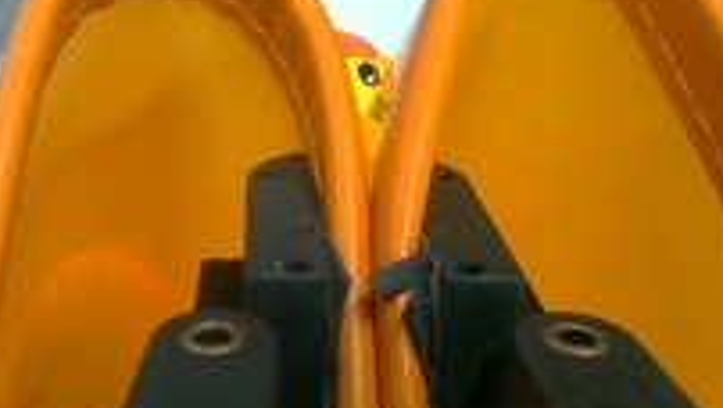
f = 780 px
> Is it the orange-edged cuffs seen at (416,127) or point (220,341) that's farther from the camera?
the orange-edged cuffs seen at (416,127)
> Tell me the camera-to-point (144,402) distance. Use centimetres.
roughly 6.6 cm
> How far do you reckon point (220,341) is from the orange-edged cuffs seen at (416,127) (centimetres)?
roughly 4.3 cm
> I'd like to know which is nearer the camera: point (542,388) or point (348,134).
point (542,388)
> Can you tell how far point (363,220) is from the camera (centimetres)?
roughly 10.0 cm
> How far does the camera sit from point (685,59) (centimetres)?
roughly 18.8 cm
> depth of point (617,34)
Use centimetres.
roughly 19.3 cm
